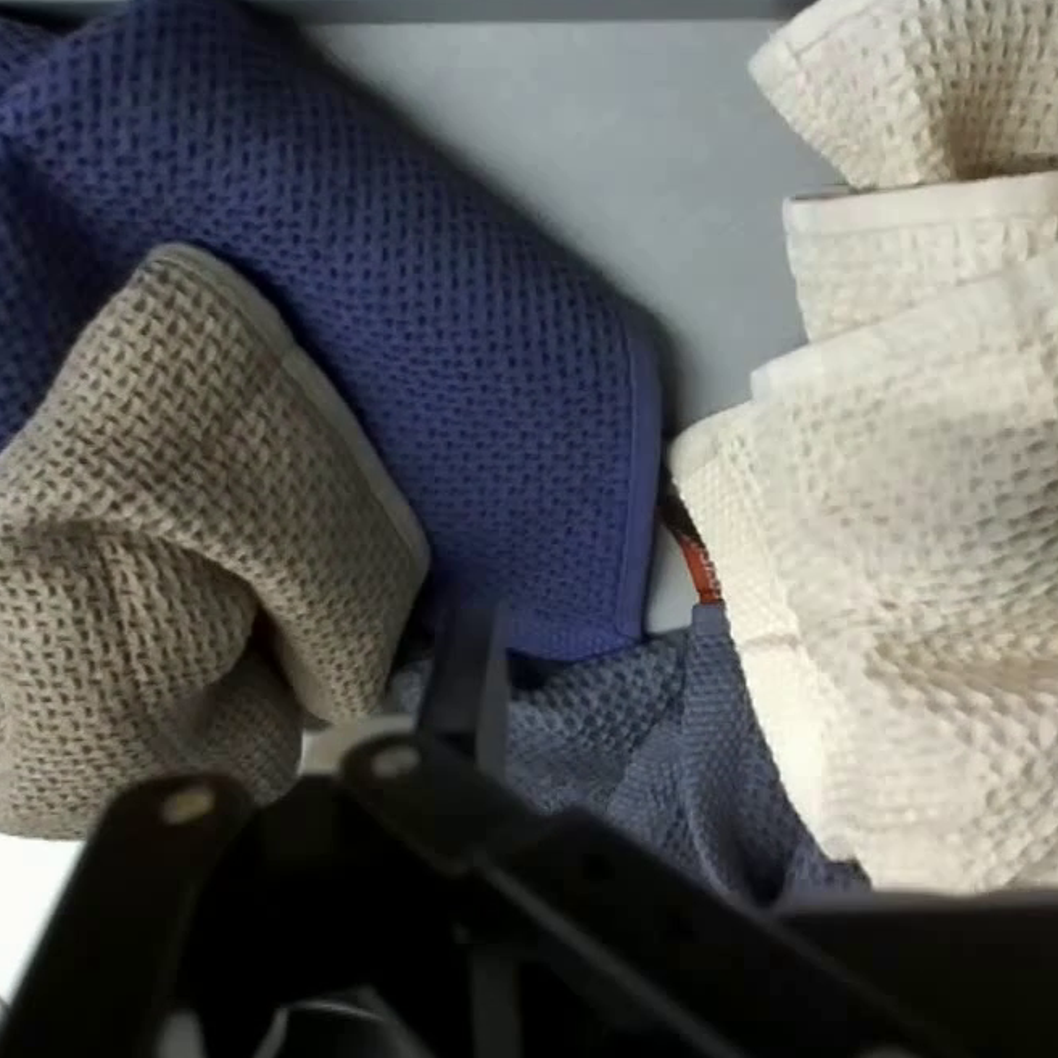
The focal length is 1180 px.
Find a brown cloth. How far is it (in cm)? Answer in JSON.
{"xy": [155, 549], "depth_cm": 28.2}
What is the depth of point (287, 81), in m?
0.260
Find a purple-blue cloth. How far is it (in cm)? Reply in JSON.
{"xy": [334, 308], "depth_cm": 27.7}
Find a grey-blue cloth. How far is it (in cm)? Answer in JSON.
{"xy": [598, 728], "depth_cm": 34.2}
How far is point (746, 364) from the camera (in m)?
0.296
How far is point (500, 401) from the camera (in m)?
0.291
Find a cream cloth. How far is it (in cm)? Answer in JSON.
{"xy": [994, 535], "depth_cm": 21.7}
